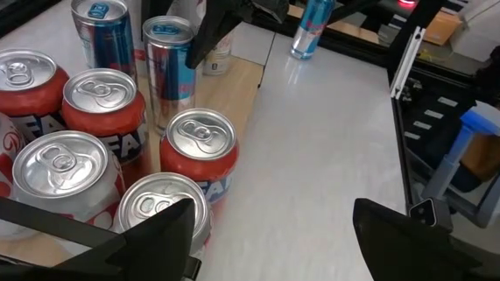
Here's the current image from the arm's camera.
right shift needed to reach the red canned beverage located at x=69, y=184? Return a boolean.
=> False
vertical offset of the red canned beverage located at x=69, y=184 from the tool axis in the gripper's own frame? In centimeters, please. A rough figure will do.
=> 2cm down
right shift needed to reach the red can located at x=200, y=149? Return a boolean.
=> False
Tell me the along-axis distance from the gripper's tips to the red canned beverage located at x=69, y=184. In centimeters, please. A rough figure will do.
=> About 7cm
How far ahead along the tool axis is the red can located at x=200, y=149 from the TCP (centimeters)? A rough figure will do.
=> About 11cm
